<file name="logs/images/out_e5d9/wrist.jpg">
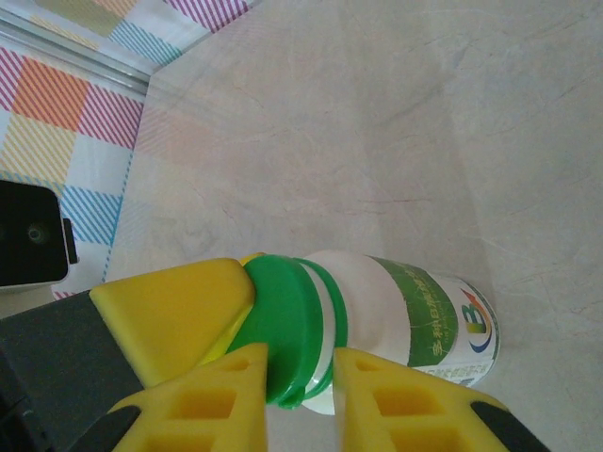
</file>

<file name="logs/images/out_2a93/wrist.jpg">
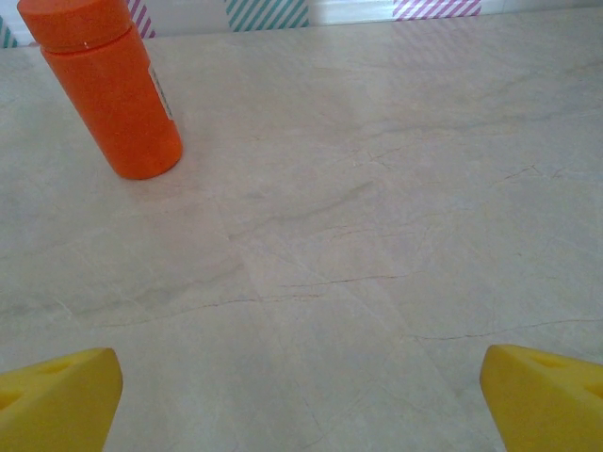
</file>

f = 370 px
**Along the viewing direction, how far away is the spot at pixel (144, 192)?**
0.248 m.

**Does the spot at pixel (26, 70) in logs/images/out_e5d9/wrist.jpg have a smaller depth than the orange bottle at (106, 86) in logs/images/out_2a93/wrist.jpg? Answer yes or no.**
No.

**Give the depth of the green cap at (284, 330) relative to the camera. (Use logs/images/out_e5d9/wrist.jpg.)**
0.091 m.

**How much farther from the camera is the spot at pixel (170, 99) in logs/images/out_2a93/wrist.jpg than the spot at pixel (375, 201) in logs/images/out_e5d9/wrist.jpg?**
0.111 m.

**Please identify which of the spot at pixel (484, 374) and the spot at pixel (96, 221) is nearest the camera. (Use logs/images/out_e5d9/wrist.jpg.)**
The spot at pixel (484, 374).

